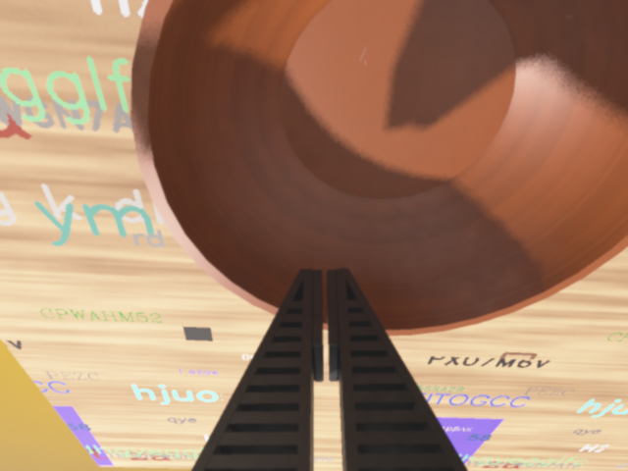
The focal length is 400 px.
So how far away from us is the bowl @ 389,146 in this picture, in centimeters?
~11.5 centimeters
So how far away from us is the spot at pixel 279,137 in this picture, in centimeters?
~11.2 centimeters
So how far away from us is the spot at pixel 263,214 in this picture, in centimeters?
~11.6 centimeters
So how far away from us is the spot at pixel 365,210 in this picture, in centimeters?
~12.8 centimeters
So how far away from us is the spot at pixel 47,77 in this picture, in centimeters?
~10.6 centimeters
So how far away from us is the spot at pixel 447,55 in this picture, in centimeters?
~9.9 centimeters
